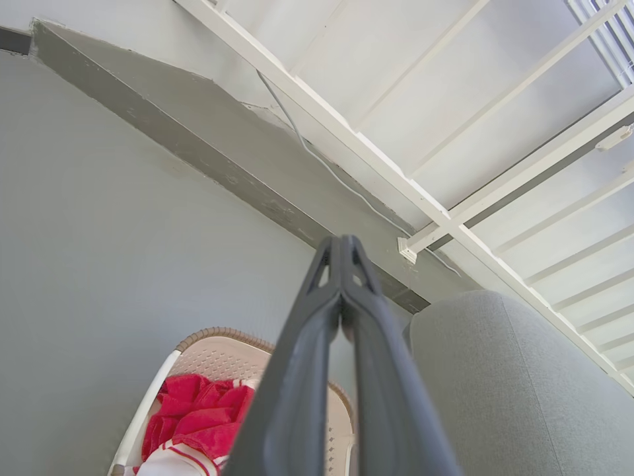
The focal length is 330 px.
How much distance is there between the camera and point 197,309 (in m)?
0.553

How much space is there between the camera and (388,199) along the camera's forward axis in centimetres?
110.9

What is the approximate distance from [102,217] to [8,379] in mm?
260

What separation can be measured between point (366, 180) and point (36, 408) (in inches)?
37.30

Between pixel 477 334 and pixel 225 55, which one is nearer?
pixel 477 334

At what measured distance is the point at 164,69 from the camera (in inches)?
28.59

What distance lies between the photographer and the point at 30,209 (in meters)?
0.467

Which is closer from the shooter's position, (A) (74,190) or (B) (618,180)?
(A) (74,190)

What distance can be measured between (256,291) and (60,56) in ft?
1.939

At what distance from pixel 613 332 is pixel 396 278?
0.937m

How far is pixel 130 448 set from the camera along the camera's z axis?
0.921 ft

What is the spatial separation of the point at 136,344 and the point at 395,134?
75.7 centimetres

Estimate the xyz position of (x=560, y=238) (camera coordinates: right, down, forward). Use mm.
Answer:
(753, 2, 953)

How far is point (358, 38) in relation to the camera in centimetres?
75.9

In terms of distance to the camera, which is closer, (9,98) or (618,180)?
(9,98)

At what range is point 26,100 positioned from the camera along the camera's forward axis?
55.0cm

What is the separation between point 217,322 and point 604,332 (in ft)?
4.501

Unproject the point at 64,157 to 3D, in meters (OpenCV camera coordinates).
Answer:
(-0.432, -0.138, 0.544)

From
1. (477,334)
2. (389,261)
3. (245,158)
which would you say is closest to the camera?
(477,334)

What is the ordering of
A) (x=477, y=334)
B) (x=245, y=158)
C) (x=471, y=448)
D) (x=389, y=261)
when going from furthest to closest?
1. (x=389, y=261)
2. (x=245, y=158)
3. (x=477, y=334)
4. (x=471, y=448)

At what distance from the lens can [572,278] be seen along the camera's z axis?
3.353ft

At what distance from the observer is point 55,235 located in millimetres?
471

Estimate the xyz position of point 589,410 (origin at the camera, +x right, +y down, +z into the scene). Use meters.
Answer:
(0.447, 0.284, 0.499)
